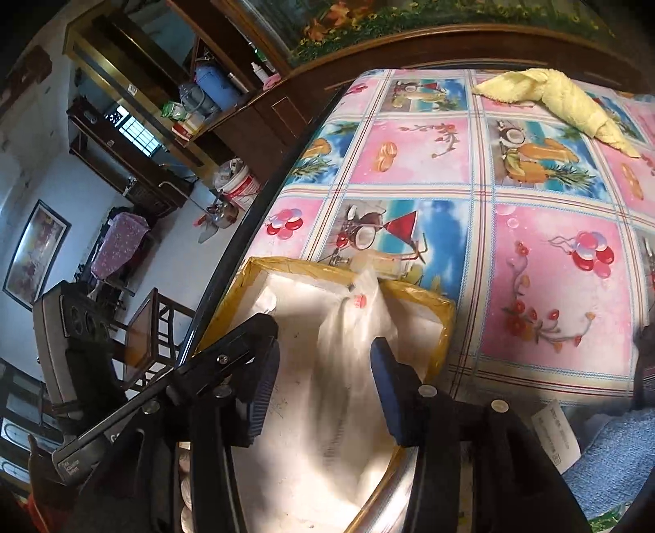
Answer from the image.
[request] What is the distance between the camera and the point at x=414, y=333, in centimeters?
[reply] 15.2 cm
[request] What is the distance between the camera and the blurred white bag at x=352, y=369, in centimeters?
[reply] 15.5 cm
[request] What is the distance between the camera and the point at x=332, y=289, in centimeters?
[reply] 20.1 cm
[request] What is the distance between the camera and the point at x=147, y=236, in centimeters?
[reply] 296.3 cm
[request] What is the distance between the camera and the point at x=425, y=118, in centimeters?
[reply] 26.0 cm
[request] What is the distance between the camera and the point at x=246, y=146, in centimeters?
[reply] 138.9 cm
